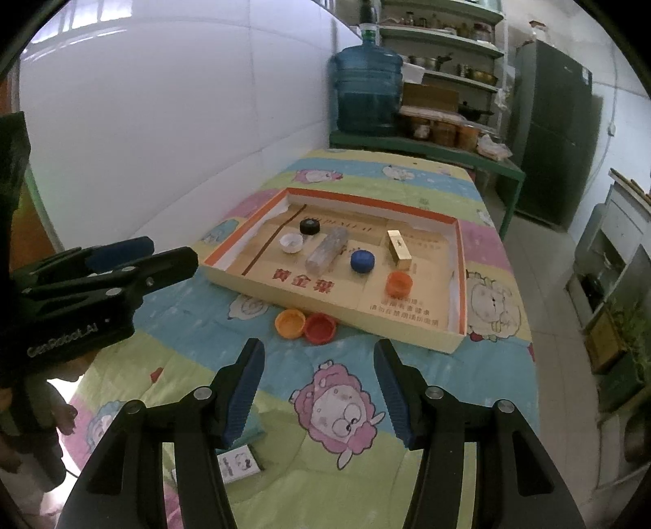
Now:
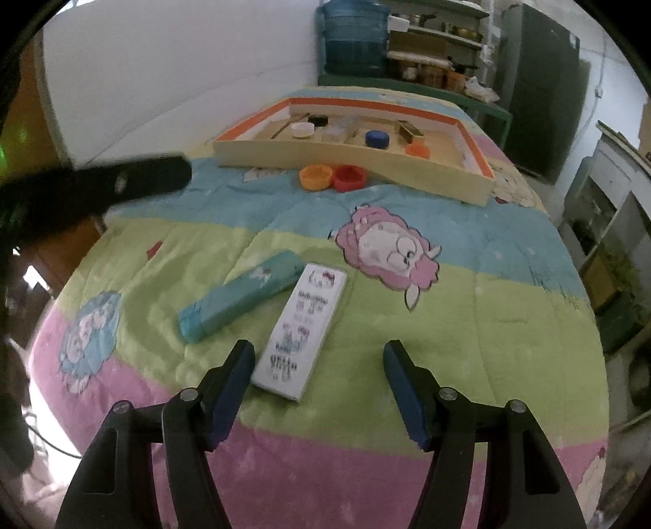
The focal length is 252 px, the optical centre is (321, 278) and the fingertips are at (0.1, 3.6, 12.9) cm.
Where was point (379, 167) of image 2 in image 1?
[349, 320]
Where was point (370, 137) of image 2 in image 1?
[354, 260]
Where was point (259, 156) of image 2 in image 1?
[242, 288]
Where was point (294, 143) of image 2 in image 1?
[271, 287]
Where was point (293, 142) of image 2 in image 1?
[270, 284]
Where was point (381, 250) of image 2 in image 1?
[329, 416]
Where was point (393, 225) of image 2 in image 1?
[348, 389]
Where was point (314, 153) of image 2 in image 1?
[290, 298]
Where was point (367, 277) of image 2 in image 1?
[313, 441]
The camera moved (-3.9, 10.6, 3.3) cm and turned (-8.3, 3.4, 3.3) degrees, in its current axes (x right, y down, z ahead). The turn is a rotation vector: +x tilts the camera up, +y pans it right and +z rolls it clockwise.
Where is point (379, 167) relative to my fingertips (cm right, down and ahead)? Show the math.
Match in image 1: (349, 320)
Lens distortion: too large to triangulate
Estimated depth ≈ 21.2 cm
Right of the camera ≈ 5.3 cm
Down from the camera ≈ -10.2 cm
Offset = (right, down, depth) - fingertips = (5.3, -10.2, 21.2) - (0.1, 3.6, 12.9) = (5.2, -13.8, 8.3) cm
Would closing now pinch that exact spot? no
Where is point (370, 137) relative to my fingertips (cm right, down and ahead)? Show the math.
Match in image 1: (354, 260)
Lens distortion: too large to triangulate
Estimated depth ≈ 26.7 cm
Right of the camera ≈ 5.9 cm
Down from the camera ≈ -17.0 cm
Offset = (right, down, depth) - fingertips = (5.9, -17.0, 26.7) - (0.1, 3.6, 12.9) = (5.8, -20.6, 13.8) cm
Would closing now pinch that exact spot? no
